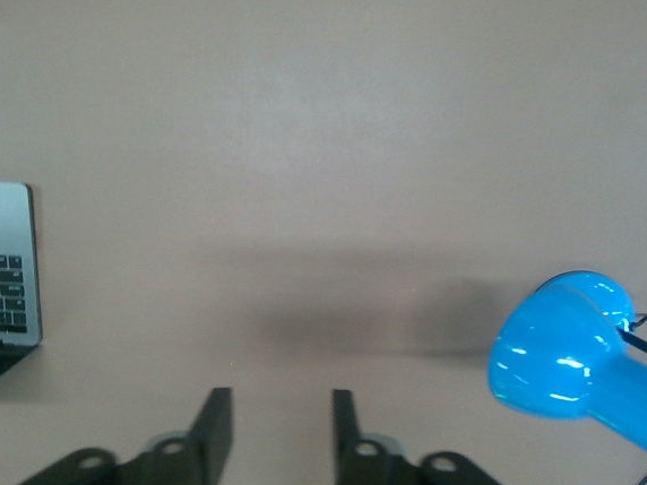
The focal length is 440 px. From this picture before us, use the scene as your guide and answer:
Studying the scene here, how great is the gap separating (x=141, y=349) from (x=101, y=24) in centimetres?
40.1

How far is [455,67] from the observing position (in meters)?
0.52

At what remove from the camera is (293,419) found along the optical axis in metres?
0.58

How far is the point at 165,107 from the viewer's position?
522 millimetres

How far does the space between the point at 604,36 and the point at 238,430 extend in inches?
26.25

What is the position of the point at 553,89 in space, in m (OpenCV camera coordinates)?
(0.272, -0.180, 0.526)

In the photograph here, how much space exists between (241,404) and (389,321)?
0.748ft

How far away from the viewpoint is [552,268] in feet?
1.83

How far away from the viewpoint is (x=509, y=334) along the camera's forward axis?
1.138 feet

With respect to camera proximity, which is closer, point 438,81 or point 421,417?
point 438,81

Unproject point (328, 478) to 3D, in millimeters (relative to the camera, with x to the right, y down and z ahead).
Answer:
(7, 331, 599)

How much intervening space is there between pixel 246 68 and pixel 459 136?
26.6cm

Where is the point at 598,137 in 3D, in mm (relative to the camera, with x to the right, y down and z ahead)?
(331, -126, 535)

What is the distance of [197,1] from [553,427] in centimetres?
70.7

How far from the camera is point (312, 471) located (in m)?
0.60

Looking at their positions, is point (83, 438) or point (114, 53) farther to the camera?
point (83, 438)

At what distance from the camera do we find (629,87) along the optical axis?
1.727 ft

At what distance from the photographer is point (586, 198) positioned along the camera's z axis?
0.55 m

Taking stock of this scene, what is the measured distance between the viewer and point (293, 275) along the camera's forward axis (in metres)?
0.56

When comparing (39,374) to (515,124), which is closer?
(515,124)

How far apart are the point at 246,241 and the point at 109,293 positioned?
0.19 metres
